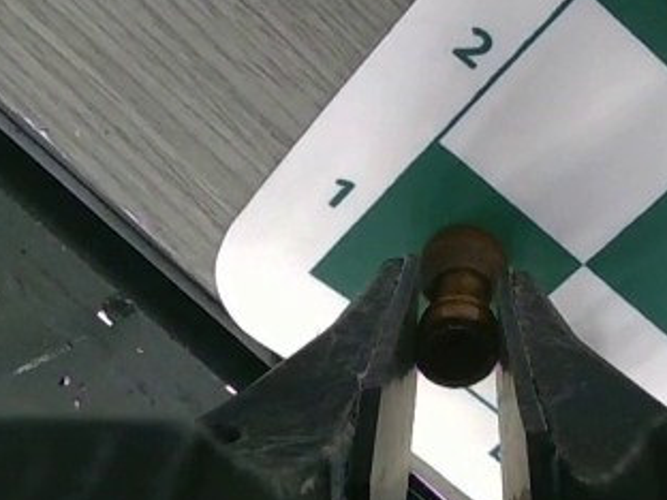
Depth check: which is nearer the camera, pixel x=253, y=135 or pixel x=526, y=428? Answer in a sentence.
Pixel x=526, y=428 is closer to the camera.
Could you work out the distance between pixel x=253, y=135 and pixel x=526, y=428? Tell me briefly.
Looks like 9.5cm.
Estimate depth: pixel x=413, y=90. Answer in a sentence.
It's about 14.6cm away.
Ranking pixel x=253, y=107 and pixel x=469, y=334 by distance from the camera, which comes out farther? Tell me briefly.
Pixel x=253, y=107, I'd say.
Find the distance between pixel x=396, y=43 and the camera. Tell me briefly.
14.2cm, roughly.
